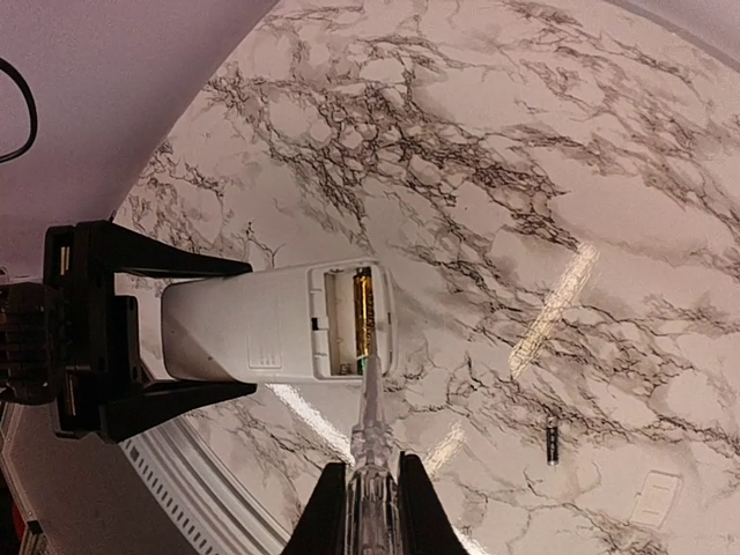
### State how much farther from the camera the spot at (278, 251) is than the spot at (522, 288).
about 89 mm

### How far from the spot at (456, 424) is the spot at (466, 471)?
about 43 mm

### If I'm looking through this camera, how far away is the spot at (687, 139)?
about 289 mm

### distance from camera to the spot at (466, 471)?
about 304 mm

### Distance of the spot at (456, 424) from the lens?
about 316 mm

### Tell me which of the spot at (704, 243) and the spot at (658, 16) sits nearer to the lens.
the spot at (704, 243)

